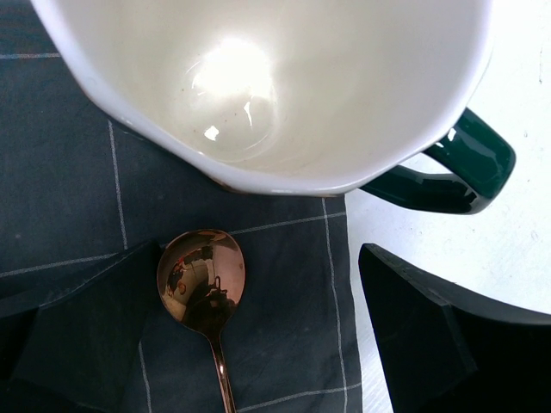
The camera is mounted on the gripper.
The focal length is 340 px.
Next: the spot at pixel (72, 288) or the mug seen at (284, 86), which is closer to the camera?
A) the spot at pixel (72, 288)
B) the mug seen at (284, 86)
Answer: A) the spot at pixel (72, 288)
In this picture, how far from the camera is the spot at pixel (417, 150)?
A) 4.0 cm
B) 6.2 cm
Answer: B) 6.2 cm
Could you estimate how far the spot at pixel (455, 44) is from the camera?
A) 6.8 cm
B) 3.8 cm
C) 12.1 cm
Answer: A) 6.8 cm
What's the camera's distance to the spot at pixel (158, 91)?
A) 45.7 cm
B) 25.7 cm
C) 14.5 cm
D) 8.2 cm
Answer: C) 14.5 cm
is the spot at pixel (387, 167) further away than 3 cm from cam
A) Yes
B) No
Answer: A) Yes
